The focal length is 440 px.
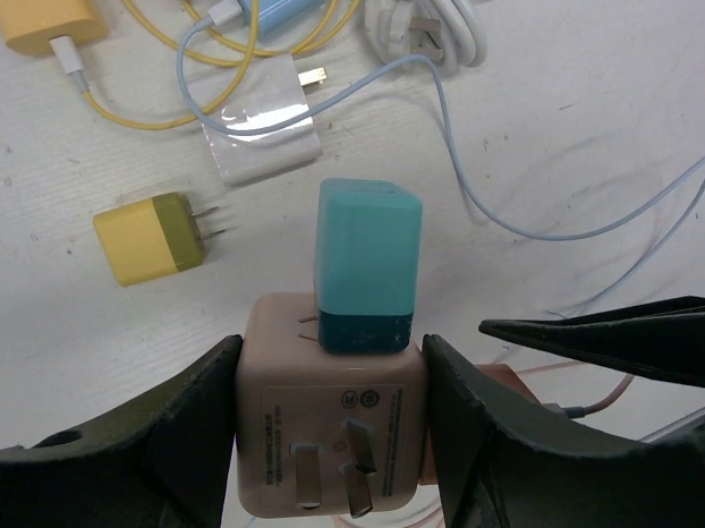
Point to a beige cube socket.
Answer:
(332, 427)

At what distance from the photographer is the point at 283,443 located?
12.1 cm

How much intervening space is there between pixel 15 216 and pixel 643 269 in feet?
1.345

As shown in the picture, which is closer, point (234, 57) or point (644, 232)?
point (234, 57)

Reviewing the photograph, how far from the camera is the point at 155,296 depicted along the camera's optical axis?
259 millimetres

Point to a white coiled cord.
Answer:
(446, 25)

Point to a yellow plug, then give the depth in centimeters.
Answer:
[150, 239], 22.8 centimeters

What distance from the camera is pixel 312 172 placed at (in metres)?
0.265

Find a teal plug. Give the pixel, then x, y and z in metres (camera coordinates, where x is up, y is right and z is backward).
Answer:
(366, 269), at (-0.001, 0.004, -0.115)

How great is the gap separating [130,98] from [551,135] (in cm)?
25.8

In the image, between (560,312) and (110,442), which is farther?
(560,312)

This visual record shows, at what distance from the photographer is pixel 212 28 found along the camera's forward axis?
24.0cm

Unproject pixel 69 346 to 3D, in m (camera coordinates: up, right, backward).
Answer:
(-0.047, -0.162, -0.254)

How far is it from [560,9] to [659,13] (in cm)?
7.6

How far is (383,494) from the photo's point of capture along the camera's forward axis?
0.129 m

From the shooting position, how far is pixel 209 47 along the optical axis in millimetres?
242

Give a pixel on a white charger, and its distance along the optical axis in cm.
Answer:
[265, 158], 23.1 cm

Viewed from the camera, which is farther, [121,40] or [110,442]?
[121,40]

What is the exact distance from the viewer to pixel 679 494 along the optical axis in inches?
1.38

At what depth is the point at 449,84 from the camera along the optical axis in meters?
0.272

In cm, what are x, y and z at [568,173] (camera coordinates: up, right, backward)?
(6.2, 14.9, -29.9)

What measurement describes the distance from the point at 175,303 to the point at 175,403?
0.614ft
